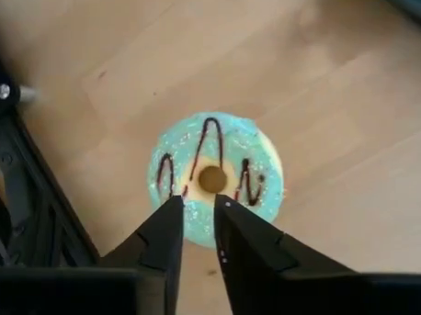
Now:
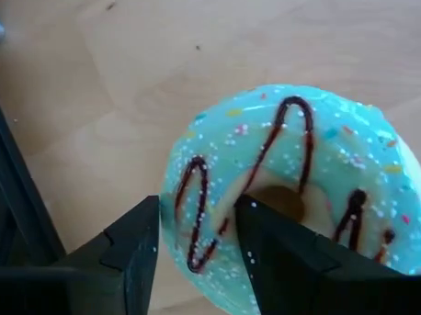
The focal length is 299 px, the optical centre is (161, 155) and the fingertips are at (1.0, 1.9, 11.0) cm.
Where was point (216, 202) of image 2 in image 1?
[179, 177]
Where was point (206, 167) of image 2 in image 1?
[171, 158]
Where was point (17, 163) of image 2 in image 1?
[51, 176]
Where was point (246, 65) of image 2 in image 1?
[183, 101]
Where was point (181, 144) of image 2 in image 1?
[156, 148]
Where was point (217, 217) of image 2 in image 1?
[181, 185]
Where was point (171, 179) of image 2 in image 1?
[153, 168]
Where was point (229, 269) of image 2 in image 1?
[191, 214]
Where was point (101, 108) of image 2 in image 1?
[100, 134]
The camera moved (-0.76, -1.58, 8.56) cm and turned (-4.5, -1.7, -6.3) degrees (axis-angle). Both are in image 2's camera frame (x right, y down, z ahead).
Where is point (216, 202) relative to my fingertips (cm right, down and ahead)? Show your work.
In image 1: (179, 177)
Lens distortion: small
Without the rotation = (179, 177) rotated by (4.5, 1.7, 6.3) degrees = (187, 156)
Shift in y = 156 - 202 = -46 px
Pixels from centre = 156 - 155 = 1 px
Depth = (focal length × move down - pixels from centre × move ahead) / shift = (299 × (-1.58) - 1 × 8.56) / (-46) = (-472.42 - 8.56) / (-46) = -480.98 / (-46) = 10.5 cm
Right of the camera = (x - centre x) × depth / focal length = (216 - 161) × 10.5 / 299 = 1.9 cm
Down from the camera = (y - centre y) × depth / focal length = (202 - 155) × 10.5 / 299 = 1.7 cm
Offset = (right, down, depth) - fingertips = (1.9, 1.7, 10.5) - (1.0, 1.9, 11.0) = (0.9, -0.2, -0.5) cm
Between the fingers? yes
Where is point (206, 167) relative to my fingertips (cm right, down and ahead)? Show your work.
In image 1: (171, 158)
Lens distortion: small
Without the rotation = (171, 158) rotated by (4.5, 1.7, 6.3) degrees = (181, 136)
Shift in y = 136 - 167 = -31 px
Pixels from centre = 136 - 155 = -19 px
Depth = (focal length × move down - pixels from centre × move ahead) / shift = (299 × (-1.58) - (-19) × 8.56) / (-31) = (-472.42 - (-162.64)) / (-31) = -309.78 / (-31) = 10.0 cm
Right of the camera = (x - centre x) × depth / focal length = (206 - 161) × 10.0 / 299 = 1.5 cm
Down from the camera = (y - centre y) × depth / focal length = (167 - 155) × 10.0 / 299 = 0.4 cm
Offset = (right, down, depth) - fingertips = (1.5, 0.4, 10.0) - (1.0, 1.9, 11.0) = (0.5, -1.5, -1.0) cm
Between the fingers? maybe
